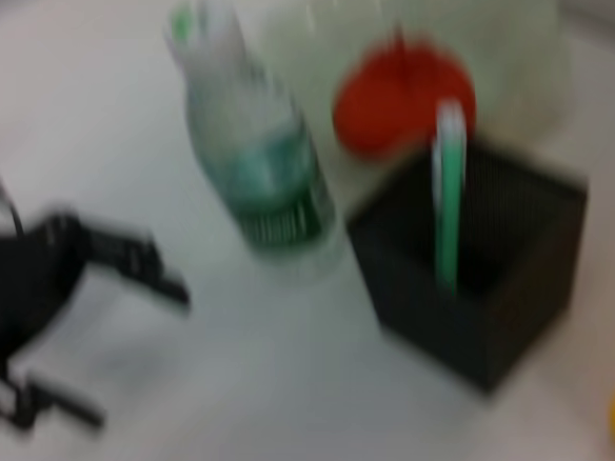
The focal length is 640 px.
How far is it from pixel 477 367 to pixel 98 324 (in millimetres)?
243

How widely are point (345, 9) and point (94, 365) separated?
405 millimetres

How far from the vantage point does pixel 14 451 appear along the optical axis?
37.0cm

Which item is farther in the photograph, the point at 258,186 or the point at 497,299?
the point at 258,186

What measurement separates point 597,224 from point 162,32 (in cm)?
47.3

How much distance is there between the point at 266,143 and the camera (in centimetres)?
31.1

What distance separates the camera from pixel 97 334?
412 millimetres

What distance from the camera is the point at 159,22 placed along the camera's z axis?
684 mm

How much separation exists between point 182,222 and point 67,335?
0.354 feet

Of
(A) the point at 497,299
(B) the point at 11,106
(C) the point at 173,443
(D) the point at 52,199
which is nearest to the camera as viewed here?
(A) the point at 497,299

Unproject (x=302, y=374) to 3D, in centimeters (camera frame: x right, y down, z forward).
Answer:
(-0.3, 8.0, 35.7)

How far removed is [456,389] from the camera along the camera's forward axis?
0.33m

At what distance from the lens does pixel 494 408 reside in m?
0.32

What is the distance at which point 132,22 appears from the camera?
2.280 ft

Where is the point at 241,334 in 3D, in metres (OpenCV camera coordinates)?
(-0.040, 0.063, 0.385)

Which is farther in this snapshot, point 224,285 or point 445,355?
point 224,285

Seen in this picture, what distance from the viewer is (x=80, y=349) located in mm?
406

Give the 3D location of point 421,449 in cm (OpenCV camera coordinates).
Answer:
(5.6, 10.8, 31.6)

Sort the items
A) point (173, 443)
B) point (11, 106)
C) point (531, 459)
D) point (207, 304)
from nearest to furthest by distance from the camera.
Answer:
point (531, 459)
point (173, 443)
point (207, 304)
point (11, 106)

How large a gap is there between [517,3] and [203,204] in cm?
29.4

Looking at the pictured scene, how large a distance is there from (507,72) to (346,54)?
0.12 m

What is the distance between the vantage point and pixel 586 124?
1.439ft

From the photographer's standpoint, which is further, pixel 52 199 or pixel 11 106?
pixel 11 106
